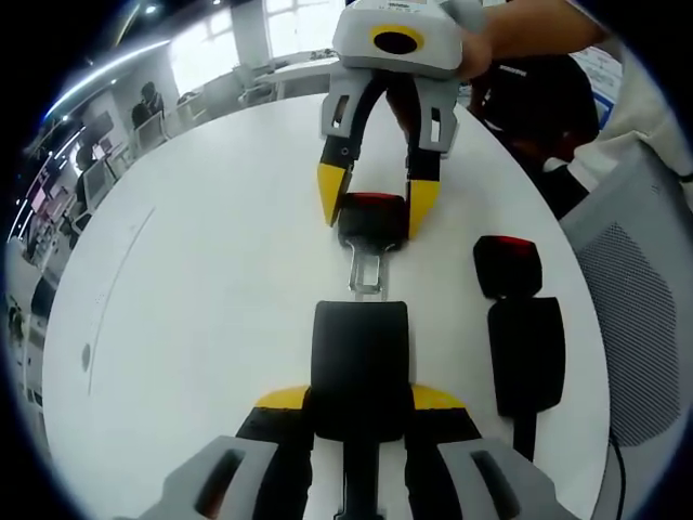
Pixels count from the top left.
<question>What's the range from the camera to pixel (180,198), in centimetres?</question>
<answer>About 24.8 cm.</answer>
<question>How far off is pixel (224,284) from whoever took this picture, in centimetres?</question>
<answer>About 16.9 cm.</answer>
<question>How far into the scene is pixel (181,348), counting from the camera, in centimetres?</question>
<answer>About 14.0 cm.</answer>
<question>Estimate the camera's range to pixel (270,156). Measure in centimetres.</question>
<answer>About 27.4 cm.</answer>
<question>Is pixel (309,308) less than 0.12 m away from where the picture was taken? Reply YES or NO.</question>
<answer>NO.</answer>
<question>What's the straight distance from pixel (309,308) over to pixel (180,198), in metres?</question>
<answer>About 0.278 m.</answer>
